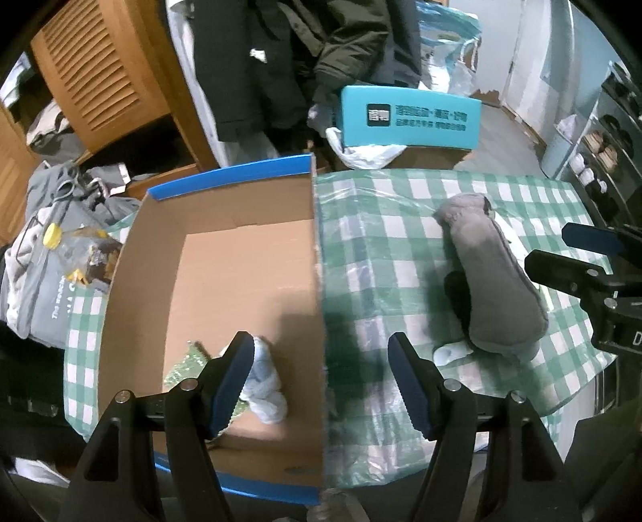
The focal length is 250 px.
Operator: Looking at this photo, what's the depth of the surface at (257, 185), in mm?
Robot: 264
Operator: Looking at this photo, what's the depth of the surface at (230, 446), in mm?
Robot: 209
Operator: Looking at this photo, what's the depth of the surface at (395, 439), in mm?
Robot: 195
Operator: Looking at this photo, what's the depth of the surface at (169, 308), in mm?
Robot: 291
